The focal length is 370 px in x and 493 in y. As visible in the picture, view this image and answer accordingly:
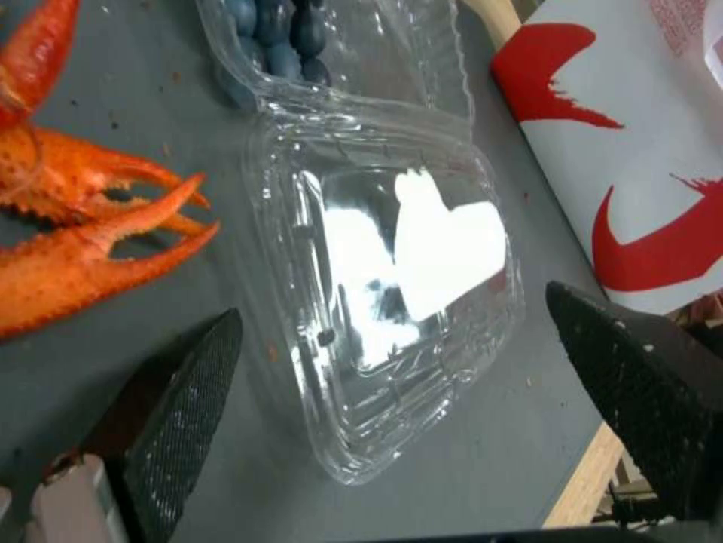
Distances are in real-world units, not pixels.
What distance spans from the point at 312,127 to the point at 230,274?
0.081m

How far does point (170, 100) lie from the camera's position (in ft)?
0.474

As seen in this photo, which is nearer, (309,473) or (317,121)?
(309,473)

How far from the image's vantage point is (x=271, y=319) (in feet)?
0.459

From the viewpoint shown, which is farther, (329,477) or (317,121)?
(317,121)

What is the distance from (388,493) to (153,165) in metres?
0.125

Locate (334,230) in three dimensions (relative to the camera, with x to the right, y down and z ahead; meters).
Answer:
(-0.013, -0.017, 0.178)

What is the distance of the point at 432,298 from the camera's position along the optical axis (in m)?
0.210

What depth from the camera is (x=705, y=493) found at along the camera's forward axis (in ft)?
0.227

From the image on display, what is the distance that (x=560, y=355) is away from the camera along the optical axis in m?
0.296

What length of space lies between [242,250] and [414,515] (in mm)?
107

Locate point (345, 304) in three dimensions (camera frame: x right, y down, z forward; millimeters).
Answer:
(-7, 9, 167)

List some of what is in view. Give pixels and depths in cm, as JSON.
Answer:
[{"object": "lid", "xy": [392, 302], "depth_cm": 18.8}]

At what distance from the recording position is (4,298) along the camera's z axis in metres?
0.082

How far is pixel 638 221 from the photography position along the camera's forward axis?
385 mm

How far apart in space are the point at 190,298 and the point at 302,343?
43 mm

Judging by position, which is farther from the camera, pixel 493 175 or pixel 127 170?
pixel 493 175

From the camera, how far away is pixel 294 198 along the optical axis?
169mm
